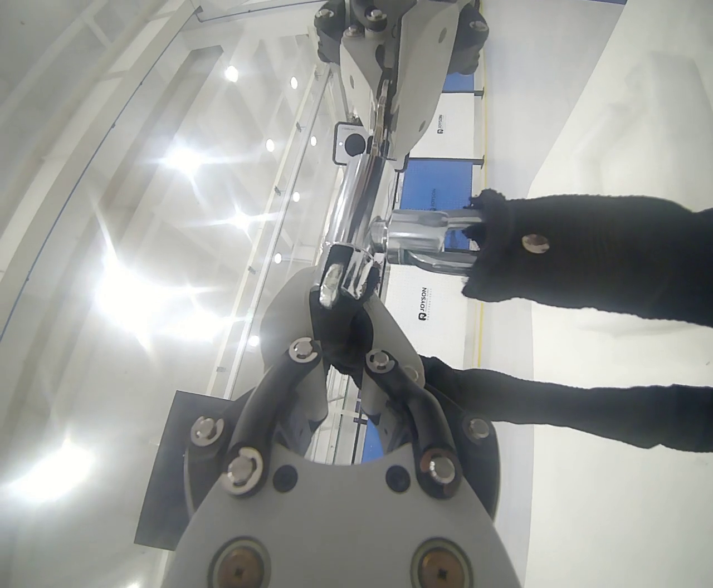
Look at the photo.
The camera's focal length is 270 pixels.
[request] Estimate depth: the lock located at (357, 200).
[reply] 10.7 cm
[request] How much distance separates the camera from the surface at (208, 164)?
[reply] 390.0 cm
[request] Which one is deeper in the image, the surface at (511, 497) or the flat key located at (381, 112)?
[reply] the surface at (511, 497)
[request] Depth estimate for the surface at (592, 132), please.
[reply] 37.5 cm
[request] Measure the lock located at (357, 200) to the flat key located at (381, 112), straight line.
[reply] 3.7 cm
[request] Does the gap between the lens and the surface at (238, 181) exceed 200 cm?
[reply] yes
